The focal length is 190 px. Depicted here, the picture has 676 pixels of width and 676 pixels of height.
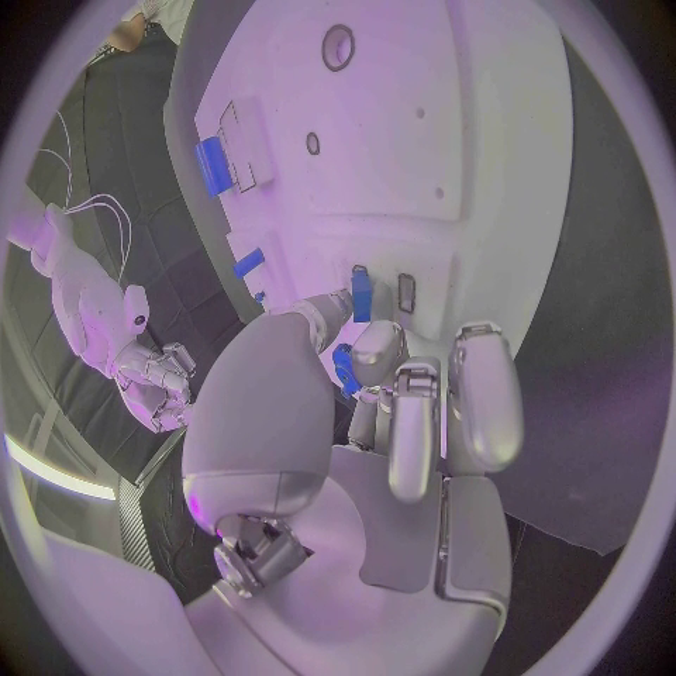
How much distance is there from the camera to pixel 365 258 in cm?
12.9

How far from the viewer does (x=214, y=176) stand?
17.1 cm

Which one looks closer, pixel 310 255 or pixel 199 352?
pixel 310 255

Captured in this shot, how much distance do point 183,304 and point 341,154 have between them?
1157mm

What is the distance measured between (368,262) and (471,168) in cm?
8.1

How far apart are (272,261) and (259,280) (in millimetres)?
70

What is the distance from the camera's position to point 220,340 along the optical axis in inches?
45.20

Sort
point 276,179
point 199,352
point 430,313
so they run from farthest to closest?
point 199,352
point 276,179
point 430,313

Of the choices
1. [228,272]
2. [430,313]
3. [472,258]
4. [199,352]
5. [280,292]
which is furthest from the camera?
[199,352]

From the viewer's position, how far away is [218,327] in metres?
1.104

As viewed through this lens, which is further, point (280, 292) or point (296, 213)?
point (280, 292)

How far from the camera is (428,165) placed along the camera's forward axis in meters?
0.069

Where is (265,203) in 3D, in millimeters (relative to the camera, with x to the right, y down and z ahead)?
(-81, -117, 175)

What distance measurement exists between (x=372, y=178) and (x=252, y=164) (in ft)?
0.375

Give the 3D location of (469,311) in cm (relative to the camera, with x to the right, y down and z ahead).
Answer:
(7.9, -1.4, 10.1)

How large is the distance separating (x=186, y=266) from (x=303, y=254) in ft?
3.352

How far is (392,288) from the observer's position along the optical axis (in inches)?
4.94

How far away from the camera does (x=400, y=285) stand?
0.119 metres

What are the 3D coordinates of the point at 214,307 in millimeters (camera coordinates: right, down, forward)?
(-787, -163, 1031)

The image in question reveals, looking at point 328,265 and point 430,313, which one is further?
point 328,265

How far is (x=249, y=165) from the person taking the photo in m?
0.129

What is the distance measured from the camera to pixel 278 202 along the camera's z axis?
16.1 cm

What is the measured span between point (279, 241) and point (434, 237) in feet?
0.538
